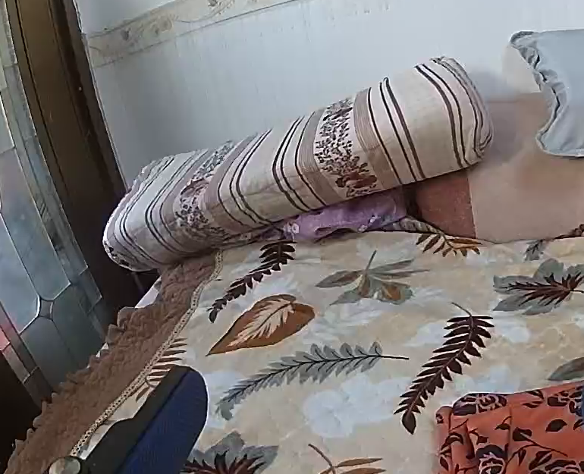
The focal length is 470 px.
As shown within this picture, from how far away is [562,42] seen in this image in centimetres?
75.1

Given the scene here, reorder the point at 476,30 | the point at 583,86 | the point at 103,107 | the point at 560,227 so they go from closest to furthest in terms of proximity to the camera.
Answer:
the point at 583,86 < the point at 560,227 < the point at 476,30 < the point at 103,107

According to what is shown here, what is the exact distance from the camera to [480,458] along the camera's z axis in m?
0.34

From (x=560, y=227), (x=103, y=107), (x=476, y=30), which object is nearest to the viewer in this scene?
(x=560, y=227)

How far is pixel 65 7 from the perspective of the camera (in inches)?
41.18

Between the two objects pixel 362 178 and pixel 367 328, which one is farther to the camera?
pixel 362 178

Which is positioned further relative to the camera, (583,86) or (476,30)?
(476,30)

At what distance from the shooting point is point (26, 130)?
0.99 metres

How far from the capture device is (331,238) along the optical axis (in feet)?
2.72

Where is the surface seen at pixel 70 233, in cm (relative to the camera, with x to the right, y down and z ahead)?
(-58.5, -1.0, 112.1)

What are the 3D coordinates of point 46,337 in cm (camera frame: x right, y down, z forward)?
(-61.5, 23.6, 101.6)

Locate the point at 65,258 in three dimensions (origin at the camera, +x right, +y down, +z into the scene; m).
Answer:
(-0.590, 0.054, 1.103)

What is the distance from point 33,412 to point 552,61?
1.32m

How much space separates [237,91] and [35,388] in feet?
2.91

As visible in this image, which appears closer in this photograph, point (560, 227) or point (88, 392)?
point (88, 392)

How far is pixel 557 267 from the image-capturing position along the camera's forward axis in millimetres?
631

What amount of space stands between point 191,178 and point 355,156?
13.29 inches

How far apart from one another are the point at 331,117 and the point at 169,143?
67.9 cm

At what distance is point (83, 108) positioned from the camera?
1.16 metres

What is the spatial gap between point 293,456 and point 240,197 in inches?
16.87

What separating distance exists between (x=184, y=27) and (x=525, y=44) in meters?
0.84

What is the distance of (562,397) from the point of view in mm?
380

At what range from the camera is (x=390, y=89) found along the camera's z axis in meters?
0.72
